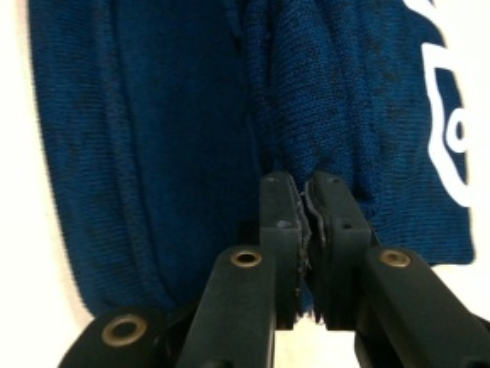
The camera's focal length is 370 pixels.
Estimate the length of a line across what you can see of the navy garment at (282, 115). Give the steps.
True span: about 16.1 cm
Edge pixels: (46, 151), (425, 94)
Apparent span = sqrt((425 - 46)^2 + (151 - 94)^2) = 383 px
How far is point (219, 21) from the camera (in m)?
0.178
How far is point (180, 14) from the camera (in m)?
0.173
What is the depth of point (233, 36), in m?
0.178
